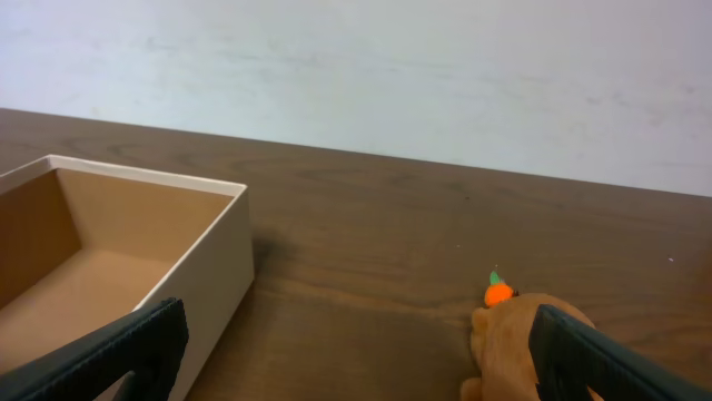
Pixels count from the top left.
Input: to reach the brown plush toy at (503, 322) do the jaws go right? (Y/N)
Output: Y
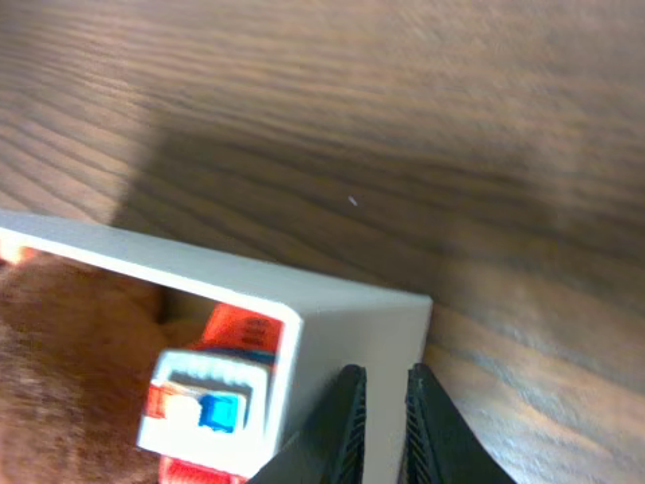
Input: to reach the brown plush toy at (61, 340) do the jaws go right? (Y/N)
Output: N
